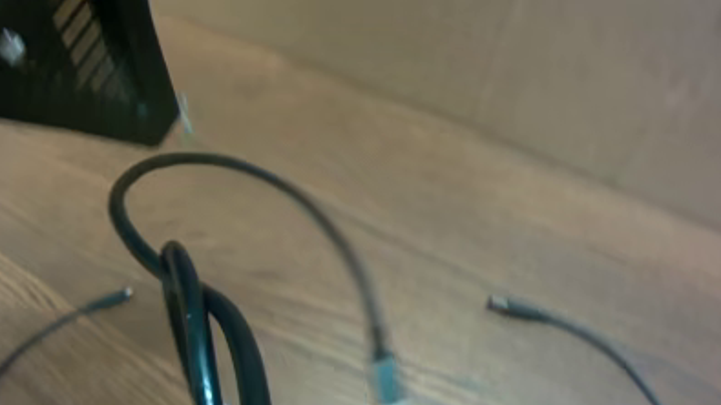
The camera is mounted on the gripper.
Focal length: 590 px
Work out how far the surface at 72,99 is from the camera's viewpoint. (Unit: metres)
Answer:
0.14
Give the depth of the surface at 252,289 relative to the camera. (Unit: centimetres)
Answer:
51
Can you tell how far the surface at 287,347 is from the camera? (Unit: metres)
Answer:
0.48
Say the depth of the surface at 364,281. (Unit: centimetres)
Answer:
52
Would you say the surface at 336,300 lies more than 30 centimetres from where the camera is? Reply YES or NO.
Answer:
YES
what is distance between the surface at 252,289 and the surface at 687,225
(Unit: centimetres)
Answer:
40
